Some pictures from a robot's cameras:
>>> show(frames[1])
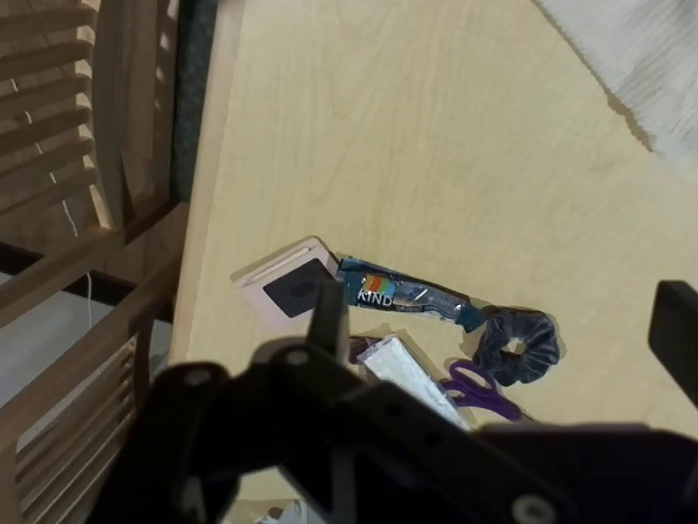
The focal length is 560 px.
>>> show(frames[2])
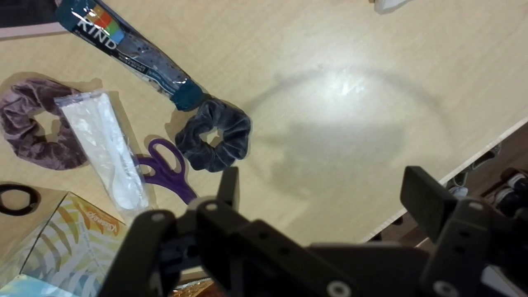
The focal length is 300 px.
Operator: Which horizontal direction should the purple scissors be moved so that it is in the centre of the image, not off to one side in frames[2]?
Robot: right
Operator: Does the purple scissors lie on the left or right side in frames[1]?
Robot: right
